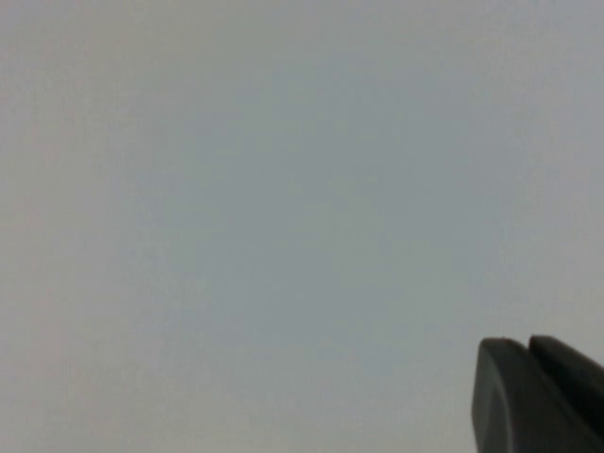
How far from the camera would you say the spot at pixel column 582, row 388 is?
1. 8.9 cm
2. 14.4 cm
1. 8.9 cm
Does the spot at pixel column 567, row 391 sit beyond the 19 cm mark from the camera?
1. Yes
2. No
2. No
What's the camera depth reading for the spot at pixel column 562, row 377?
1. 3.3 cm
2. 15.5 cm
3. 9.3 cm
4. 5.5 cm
3. 9.3 cm
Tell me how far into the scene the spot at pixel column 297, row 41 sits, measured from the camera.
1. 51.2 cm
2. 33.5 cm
2. 33.5 cm
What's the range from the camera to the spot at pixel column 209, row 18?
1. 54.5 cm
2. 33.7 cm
2. 33.7 cm
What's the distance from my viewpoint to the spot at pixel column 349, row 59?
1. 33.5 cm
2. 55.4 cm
1. 33.5 cm
